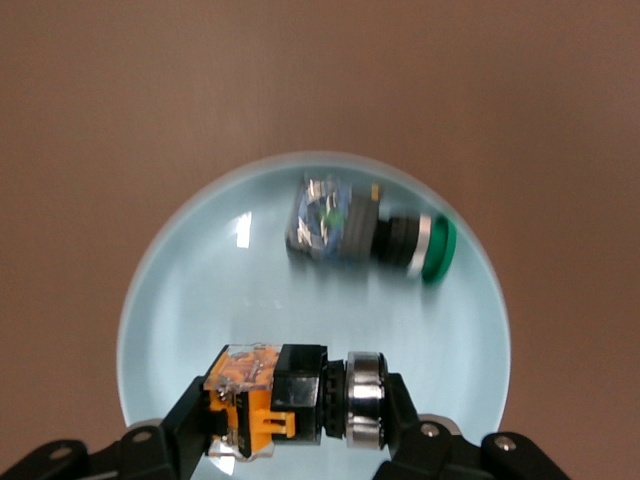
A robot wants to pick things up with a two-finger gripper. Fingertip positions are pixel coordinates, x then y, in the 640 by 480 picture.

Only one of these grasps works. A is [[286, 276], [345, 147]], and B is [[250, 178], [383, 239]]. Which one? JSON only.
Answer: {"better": "A", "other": "too_narrow"}

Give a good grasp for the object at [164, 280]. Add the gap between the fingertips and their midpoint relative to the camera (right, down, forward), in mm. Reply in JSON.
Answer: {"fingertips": [[327, 287], [338, 149]], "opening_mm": 74, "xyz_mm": [5, -15, 202]}

